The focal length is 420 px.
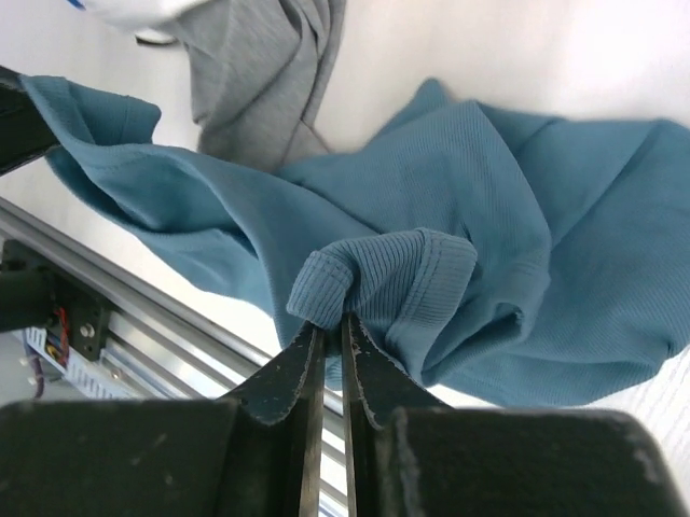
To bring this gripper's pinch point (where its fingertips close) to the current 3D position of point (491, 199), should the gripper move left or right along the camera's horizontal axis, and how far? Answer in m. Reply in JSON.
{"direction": "right", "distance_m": 0.071}

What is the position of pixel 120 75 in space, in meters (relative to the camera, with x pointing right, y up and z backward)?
(-0.207, 0.171, -0.384)

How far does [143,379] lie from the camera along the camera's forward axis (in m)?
0.405

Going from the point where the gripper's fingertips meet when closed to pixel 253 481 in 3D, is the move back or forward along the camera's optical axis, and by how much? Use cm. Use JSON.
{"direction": "back", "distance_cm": 10.4}

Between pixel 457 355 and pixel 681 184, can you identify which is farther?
pixel 457 355

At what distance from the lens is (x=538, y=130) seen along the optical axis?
21.5 centimetres

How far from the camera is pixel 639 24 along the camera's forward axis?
7.95 inches

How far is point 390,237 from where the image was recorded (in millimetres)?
134

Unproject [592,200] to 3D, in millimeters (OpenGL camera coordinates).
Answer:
(119, 30, -202)

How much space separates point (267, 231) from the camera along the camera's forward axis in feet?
0.687

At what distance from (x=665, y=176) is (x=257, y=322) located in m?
0.272

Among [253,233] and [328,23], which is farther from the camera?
[328,23]

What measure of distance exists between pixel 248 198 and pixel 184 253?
0.073m

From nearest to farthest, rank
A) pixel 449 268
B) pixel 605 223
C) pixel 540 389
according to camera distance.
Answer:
pixel 449 268 < pixel 605 223 < pixel 540 389

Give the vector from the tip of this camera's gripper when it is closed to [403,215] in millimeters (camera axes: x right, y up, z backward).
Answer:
(34, 44, -69)

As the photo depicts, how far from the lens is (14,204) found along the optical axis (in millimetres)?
497

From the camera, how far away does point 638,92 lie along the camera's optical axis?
0.671 feet

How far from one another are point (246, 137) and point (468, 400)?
22.7 cm

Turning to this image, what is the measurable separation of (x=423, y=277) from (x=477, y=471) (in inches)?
4.21

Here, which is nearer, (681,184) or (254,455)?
(254,455)

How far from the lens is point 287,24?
0.247 metres

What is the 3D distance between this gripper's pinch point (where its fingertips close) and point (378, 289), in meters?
0.024

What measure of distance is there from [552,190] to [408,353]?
0.415ft

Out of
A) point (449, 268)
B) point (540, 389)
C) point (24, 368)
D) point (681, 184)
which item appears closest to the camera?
point (449, 268)

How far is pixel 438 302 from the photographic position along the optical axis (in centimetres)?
14.0

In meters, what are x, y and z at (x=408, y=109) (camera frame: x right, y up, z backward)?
(0.037, 0.089, -0.246)

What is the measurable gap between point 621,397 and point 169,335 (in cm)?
34.7
